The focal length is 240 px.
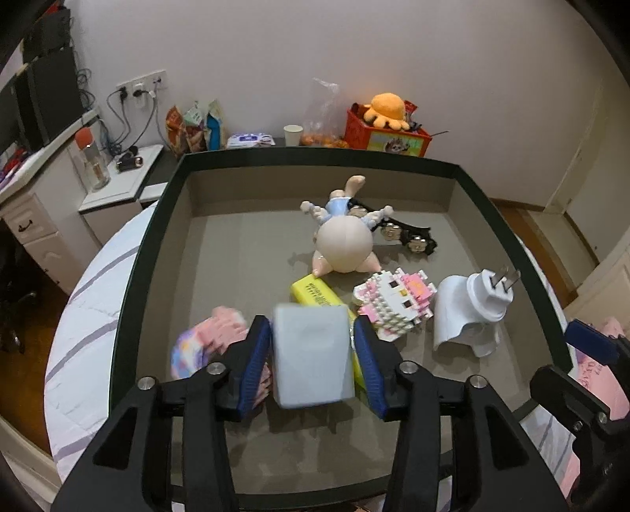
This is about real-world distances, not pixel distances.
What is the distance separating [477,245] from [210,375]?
0.813 ft

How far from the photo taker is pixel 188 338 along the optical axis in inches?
4.66

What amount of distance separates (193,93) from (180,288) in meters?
0.981

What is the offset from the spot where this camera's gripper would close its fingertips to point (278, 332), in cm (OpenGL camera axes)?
(-1.4, 0.1, 2.4)

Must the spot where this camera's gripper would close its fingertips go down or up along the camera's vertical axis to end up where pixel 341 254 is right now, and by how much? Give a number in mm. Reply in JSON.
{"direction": "up", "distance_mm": 38}

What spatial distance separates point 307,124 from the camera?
907 millimetres

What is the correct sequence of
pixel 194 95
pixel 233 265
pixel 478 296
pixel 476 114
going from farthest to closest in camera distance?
1. pixel 476 114
2. pixel 194 95
3. pixel 233 265
4. pixel 478 296

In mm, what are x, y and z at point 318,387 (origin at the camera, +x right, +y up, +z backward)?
(5, -62, -105)

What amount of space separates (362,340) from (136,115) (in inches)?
46.55

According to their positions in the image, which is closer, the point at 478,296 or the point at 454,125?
the point at 478,296

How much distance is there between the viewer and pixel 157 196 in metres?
0.708

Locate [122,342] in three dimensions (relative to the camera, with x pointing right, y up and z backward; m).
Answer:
(-0.091, -0.041, -0.087)

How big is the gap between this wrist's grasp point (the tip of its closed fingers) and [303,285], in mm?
35

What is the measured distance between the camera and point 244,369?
77 mm

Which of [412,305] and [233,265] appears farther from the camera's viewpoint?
[233,265]

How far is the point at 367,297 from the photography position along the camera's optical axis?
0.148 m

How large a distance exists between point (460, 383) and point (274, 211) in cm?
19.6

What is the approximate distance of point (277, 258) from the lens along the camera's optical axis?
18.7cm

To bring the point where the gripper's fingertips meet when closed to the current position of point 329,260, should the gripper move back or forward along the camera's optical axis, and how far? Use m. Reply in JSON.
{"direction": "forward", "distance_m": 0.034}

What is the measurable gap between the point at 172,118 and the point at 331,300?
0.981m

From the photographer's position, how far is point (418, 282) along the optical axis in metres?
0.154

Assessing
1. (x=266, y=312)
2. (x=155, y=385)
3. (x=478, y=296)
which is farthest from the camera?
(x=266, y=312)

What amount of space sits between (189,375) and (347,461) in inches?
4.00

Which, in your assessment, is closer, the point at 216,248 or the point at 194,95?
the point at 216,248

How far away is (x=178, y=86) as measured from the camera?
692mm

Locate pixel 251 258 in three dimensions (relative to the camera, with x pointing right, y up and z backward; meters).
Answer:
(-0.045, 0.000, -0.185)

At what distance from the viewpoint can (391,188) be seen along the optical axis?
0.228m
